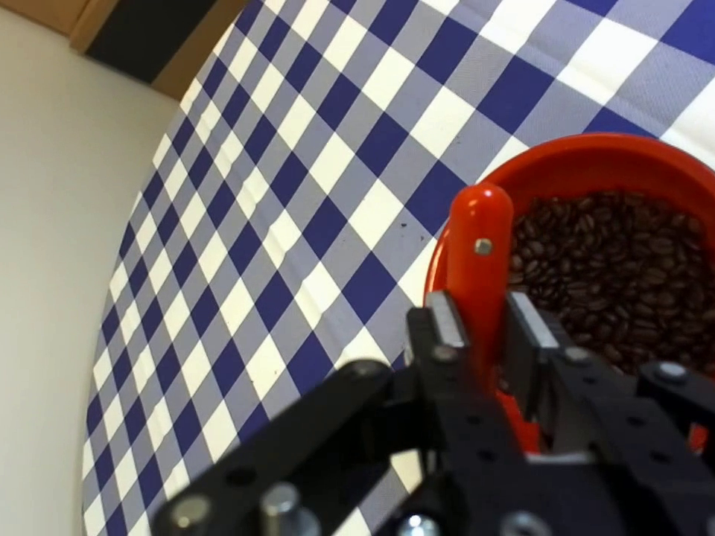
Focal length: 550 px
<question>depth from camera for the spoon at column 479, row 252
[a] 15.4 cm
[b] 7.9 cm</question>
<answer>a</answer>
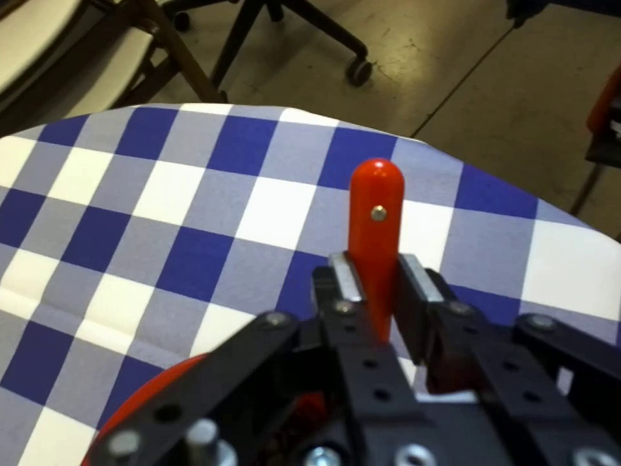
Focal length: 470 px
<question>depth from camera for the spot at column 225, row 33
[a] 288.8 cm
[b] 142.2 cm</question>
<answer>b</answer>
